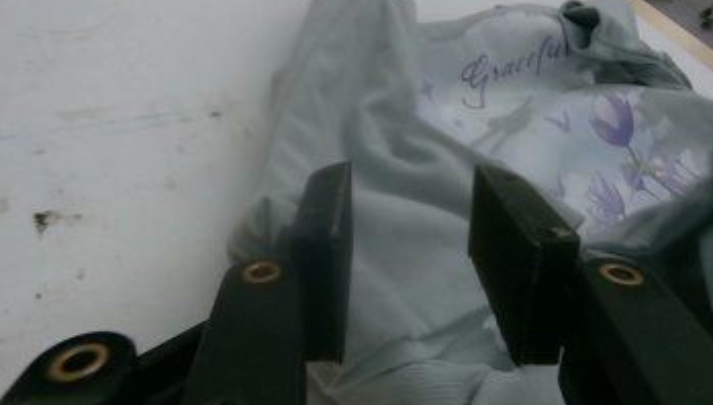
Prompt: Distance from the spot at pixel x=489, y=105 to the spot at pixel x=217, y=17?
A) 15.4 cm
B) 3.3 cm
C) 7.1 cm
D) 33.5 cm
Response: A

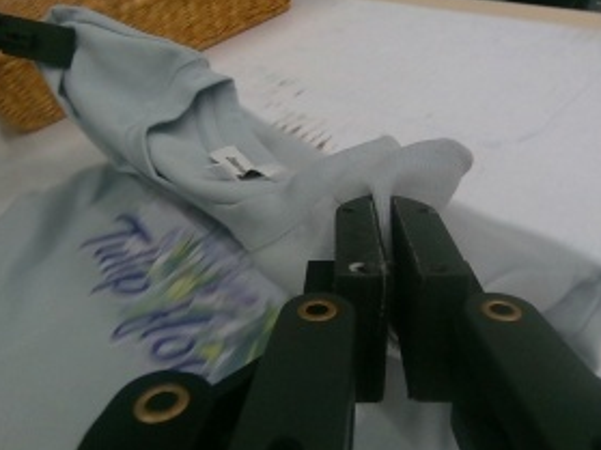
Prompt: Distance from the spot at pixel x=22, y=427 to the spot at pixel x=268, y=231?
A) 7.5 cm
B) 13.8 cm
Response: B

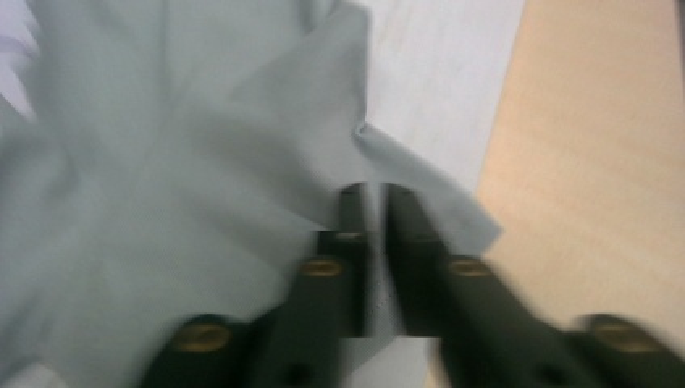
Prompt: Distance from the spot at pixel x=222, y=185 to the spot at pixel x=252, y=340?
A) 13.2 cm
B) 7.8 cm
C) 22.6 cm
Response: B

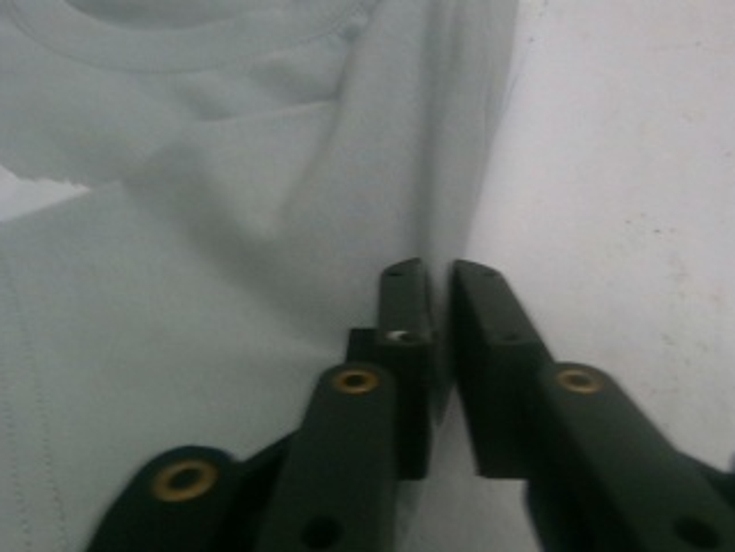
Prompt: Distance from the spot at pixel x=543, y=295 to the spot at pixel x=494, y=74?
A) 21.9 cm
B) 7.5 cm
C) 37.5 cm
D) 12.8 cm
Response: B

